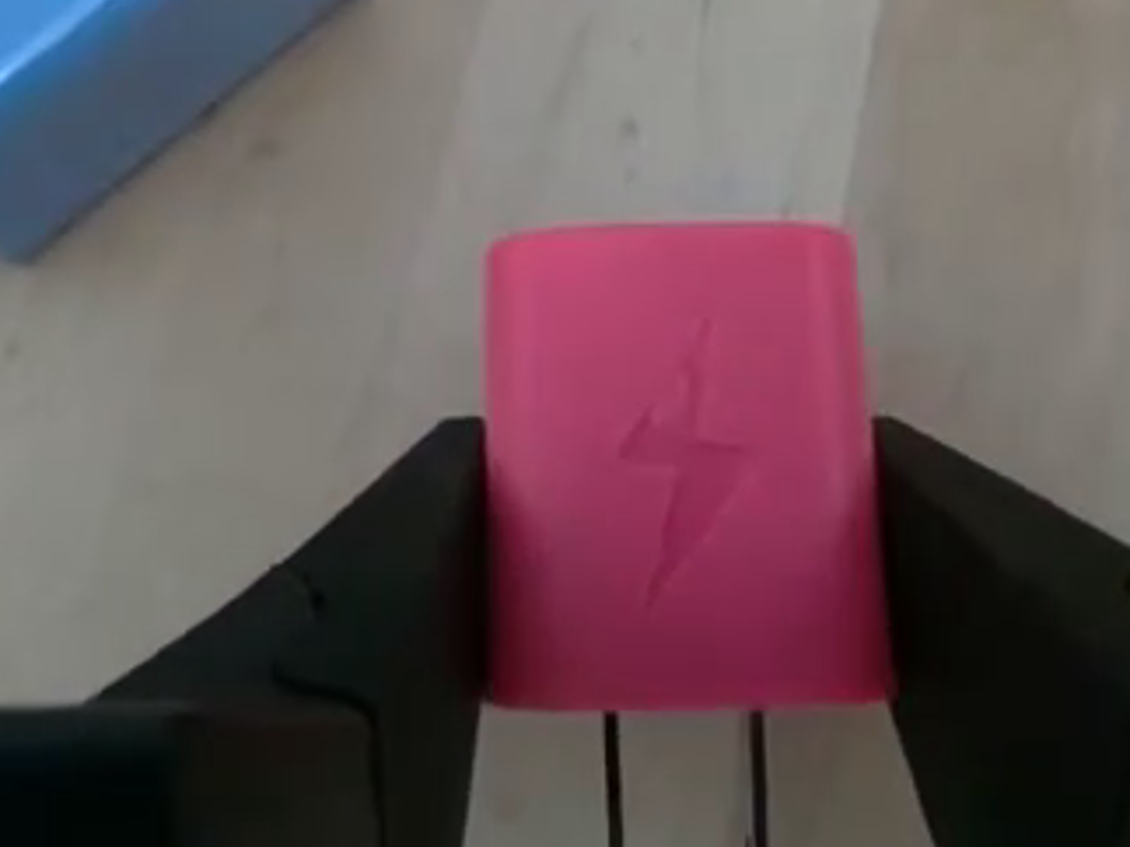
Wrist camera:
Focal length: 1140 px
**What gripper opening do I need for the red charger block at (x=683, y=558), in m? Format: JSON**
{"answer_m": 0.032}

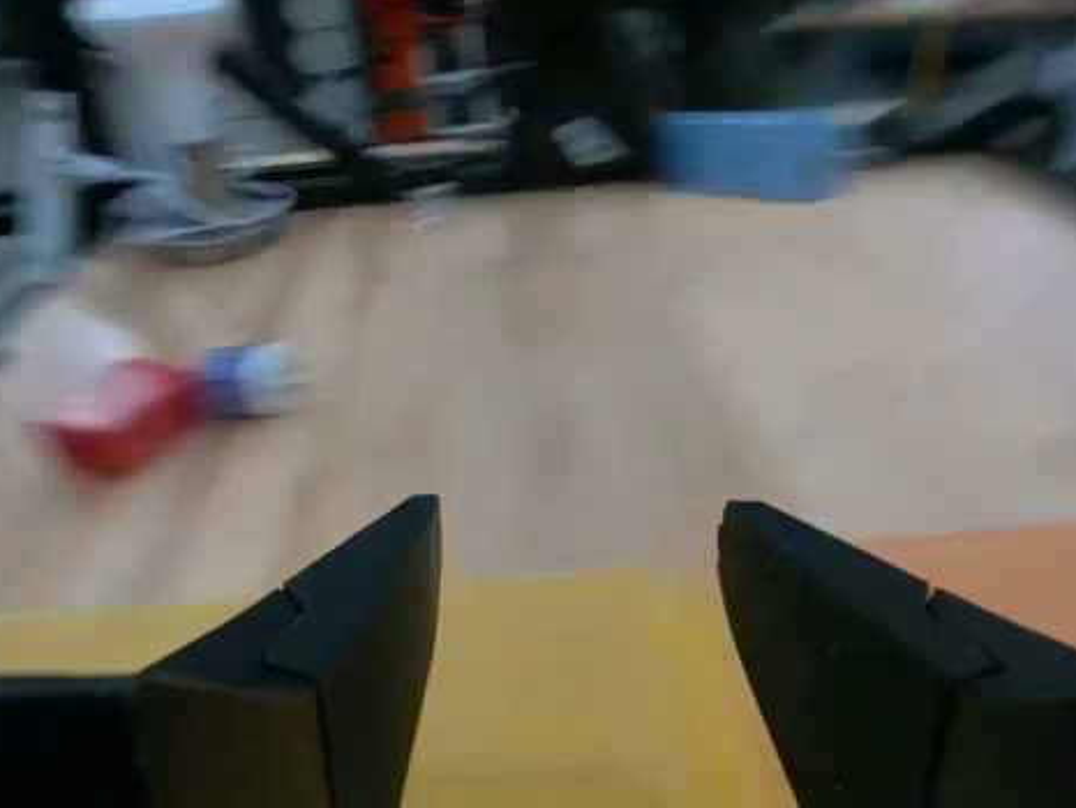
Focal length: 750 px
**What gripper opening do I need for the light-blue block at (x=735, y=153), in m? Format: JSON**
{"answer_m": 0.062}

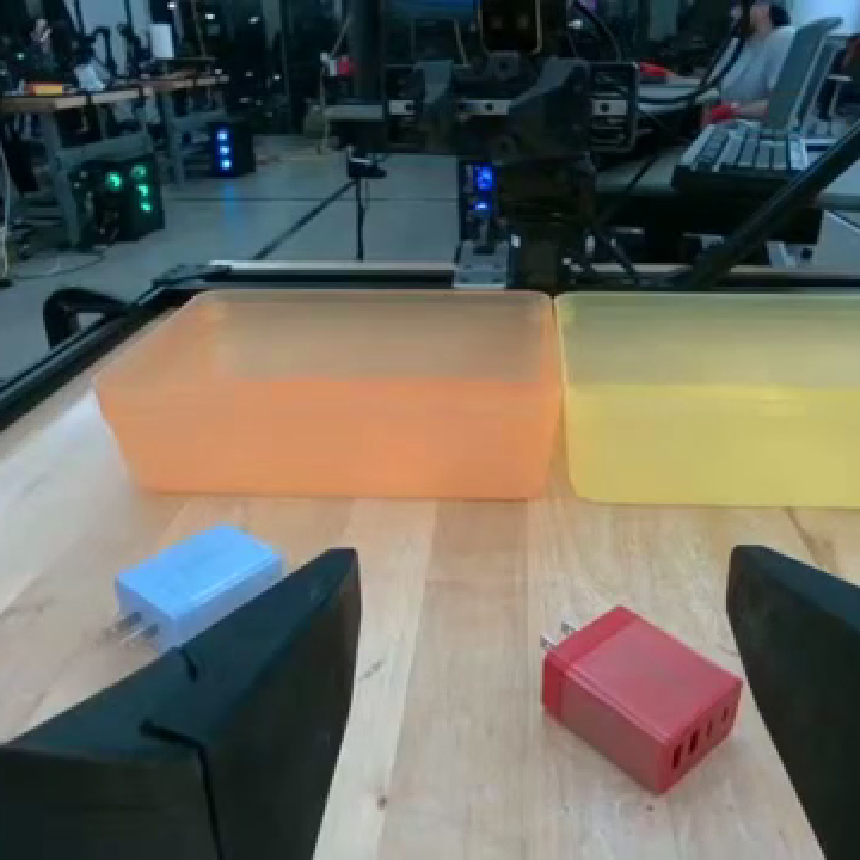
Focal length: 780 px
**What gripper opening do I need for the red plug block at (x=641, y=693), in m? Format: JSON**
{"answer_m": 0.059}

